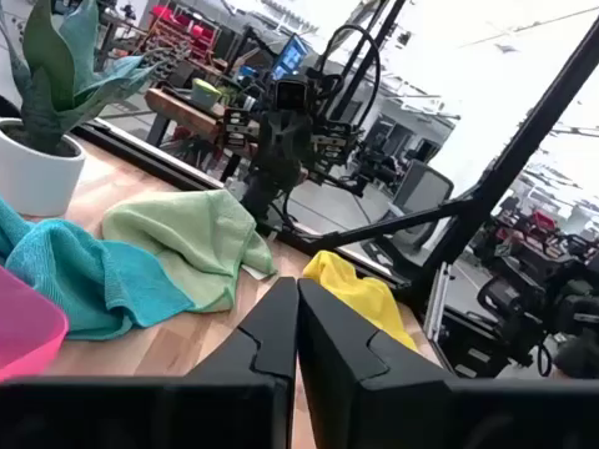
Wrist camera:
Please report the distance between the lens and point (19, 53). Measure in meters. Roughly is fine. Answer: Point (19, 53) sits about 0.37 m away.
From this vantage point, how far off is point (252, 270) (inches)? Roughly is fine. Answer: Approximately 23 in.
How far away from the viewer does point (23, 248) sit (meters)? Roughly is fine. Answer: Looks like 0.28 m.
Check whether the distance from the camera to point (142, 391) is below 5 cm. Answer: Yes
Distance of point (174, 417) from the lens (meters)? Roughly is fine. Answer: Roughly 0.03 m from the viewpoint.
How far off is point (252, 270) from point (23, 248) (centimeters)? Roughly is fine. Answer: Estimated: 35 cm.
